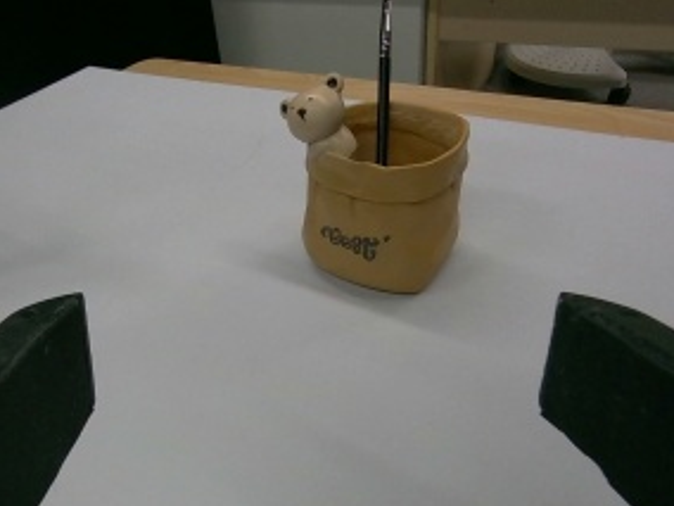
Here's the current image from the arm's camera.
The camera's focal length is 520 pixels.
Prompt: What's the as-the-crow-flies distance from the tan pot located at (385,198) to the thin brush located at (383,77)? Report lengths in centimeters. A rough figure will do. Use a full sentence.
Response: The vector from the tan pot located at (385,198) to the thin brush located at (383,77) has a length of 8 centimeters.

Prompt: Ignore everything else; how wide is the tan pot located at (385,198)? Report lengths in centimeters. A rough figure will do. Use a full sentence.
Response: The tan pot located at (385,198) is approximately 7 centimeters in width.

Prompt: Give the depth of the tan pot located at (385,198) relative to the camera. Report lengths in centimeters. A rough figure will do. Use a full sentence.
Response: The tan pot located at (385,198) lies at roughly 23 centimeters from the camera.

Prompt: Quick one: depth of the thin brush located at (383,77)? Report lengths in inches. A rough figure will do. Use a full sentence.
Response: Relative to the camera, the thin brush located at (383,77) sits at a depth of 11 inches.

